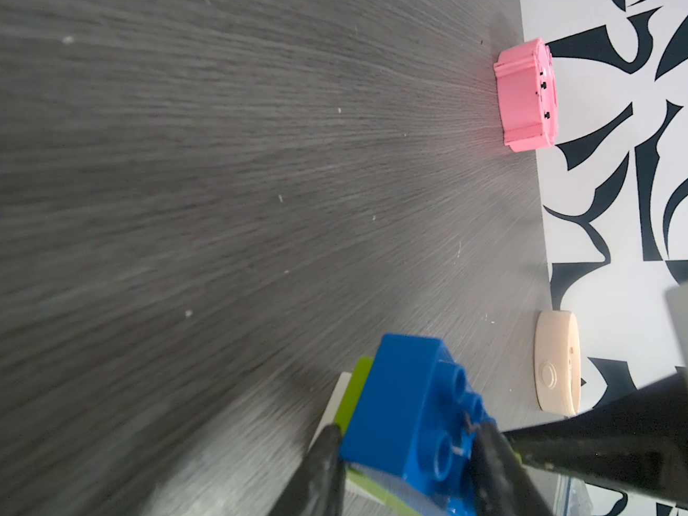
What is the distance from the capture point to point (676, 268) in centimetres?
44.5

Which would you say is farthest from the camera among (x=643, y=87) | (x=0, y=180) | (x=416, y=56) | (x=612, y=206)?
(x=612, y=206)

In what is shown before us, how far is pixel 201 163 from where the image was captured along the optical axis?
0.104 meters

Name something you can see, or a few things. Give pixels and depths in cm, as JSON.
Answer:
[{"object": "blue brick", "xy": [407, 412], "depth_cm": 7.4}]

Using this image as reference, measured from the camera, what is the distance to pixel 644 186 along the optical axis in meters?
0.446

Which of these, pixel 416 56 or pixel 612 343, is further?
pixel 612 343

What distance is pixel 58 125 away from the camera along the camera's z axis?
8.2cm

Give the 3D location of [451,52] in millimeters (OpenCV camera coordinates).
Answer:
(79, -140, 242)

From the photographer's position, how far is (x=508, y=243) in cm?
34.1

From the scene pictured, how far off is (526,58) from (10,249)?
1.223 feet

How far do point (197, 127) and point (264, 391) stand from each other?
75mm

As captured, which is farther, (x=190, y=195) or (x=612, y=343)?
(x=612, y=343)

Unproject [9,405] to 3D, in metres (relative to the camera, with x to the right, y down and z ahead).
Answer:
(-0.060, 0.025, 0.076)

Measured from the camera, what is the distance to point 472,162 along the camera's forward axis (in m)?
0.265

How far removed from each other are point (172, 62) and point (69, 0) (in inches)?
0.81

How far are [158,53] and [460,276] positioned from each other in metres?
0.200

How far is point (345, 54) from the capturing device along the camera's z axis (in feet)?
0.499

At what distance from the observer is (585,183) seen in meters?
0.495
